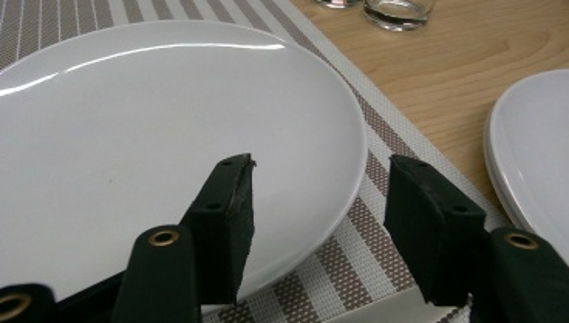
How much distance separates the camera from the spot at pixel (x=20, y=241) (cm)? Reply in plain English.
The spot at pixel (x=20, y=241) sits about 13.5 cm away.

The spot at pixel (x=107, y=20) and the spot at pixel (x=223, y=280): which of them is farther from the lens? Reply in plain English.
The spot at pixel (x=107, y=20), I'd say.

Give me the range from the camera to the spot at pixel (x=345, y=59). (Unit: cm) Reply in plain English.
Its depth is about 30.6 cm.

